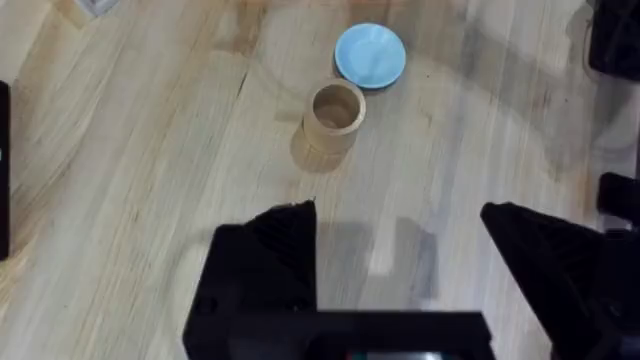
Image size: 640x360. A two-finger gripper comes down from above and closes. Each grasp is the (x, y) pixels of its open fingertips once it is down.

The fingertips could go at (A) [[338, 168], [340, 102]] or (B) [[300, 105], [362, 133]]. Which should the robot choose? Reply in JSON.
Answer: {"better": "B", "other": "finger_hits_object"}

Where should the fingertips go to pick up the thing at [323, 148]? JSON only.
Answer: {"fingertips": [[295, 108], [369, 128]]}

